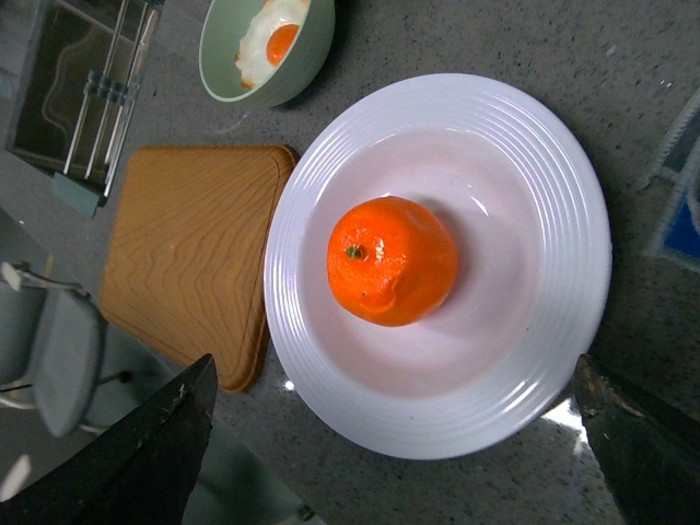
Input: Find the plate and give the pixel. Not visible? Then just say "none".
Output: <547, 176>
